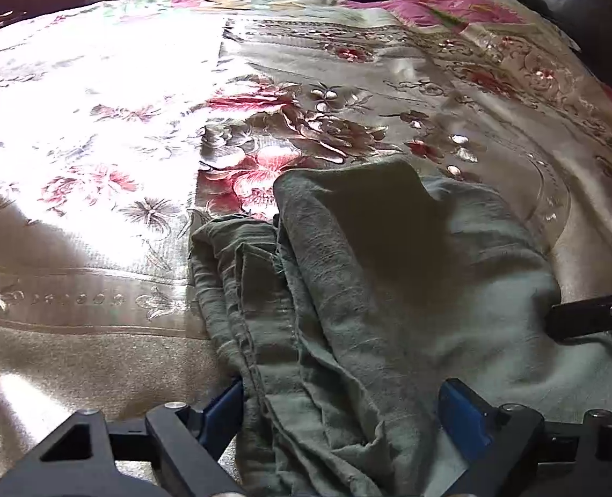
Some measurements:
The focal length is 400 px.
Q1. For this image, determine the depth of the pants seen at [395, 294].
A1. 0.173 m

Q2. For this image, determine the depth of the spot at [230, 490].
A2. 0.062 m

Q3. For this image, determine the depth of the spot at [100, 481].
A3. 0.058 m

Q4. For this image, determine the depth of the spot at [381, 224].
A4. 0.193 m

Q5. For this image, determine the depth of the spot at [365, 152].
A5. 0.339 m

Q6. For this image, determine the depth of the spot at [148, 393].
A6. 0.146 m

